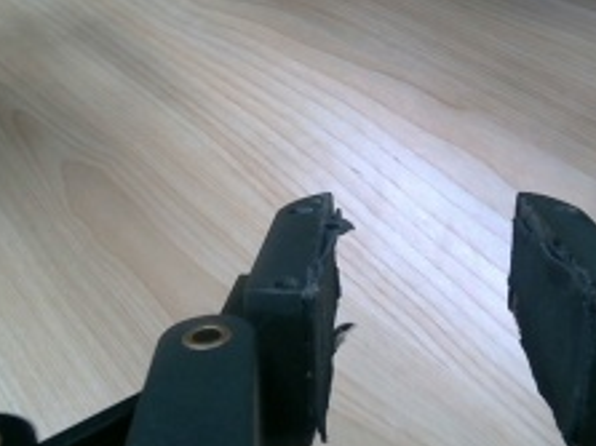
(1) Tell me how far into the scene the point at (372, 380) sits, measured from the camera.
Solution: 19.7 cm
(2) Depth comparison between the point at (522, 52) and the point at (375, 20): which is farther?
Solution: the point at (375, 20)
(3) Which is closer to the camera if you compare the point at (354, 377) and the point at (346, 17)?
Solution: the point at (354, 377)
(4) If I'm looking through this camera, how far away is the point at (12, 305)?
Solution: 27.3 cm
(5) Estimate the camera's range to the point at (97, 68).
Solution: 32.9 cm
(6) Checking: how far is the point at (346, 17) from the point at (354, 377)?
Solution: 17.3 cm
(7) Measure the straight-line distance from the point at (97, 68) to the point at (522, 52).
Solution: 22.3 cm
